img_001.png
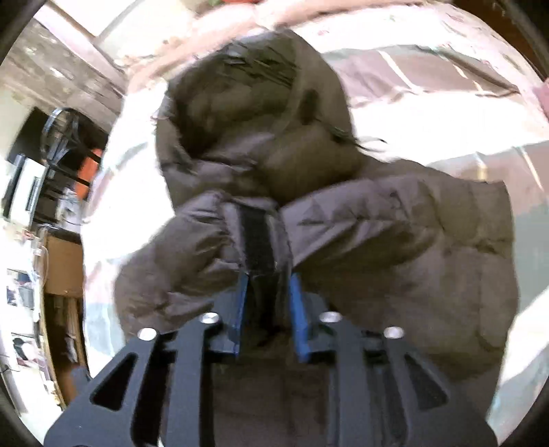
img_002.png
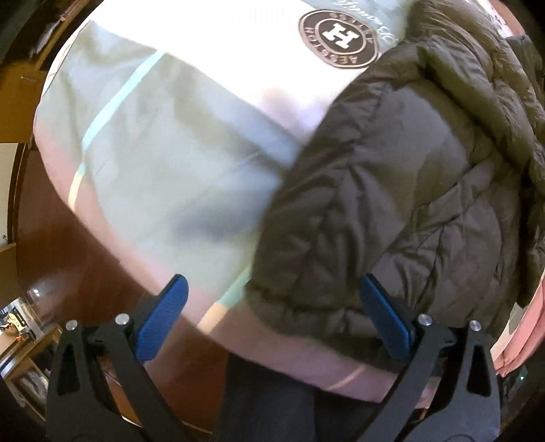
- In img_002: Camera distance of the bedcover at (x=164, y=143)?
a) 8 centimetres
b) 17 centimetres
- b) 17 centimetres
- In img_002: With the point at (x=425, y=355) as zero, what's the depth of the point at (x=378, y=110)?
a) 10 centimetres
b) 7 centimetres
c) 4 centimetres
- a) 10 centimetres
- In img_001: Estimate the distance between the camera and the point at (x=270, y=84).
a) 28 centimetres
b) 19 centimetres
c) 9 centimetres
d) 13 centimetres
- a) 28 centimetres
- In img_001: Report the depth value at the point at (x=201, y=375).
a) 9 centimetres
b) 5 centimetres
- b) 5 centimetres
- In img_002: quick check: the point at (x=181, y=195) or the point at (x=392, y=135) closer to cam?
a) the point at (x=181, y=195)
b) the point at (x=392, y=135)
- b) the point at (x=392, y=135)
